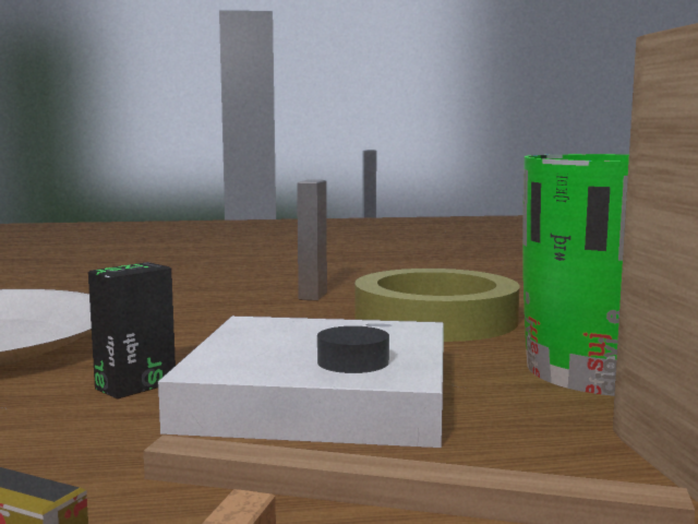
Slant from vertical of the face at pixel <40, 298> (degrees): 56 deg
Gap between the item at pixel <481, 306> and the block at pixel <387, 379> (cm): 4.4 centimeters
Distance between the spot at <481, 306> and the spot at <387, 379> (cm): 15.4 centimeters
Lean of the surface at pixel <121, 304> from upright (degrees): 0 deg
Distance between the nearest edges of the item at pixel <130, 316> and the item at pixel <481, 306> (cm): 13.7 centimeters
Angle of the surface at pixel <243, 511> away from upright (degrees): 90 deg
